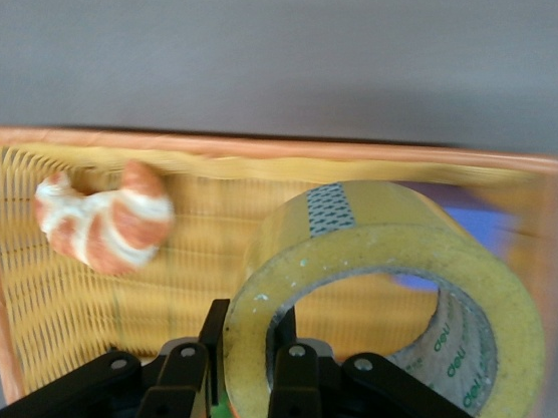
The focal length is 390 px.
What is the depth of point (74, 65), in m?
0.29
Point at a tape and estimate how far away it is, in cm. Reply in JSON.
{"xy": [393, 248], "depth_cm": 11.9}
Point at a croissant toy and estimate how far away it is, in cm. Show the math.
Pixel: (107, 218)
Edge pixels: (41, 230), (172, 211)
Size in pixels = √((172 − 41)² + (230 − 211)²) = 132 px
Real size ≈ 9.7 cm
Distance from the camera = focal length × real size / size in pixels = 390 × 9.7 / 132 = 28.7 cm
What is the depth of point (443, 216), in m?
0.13
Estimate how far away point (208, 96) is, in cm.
29.3
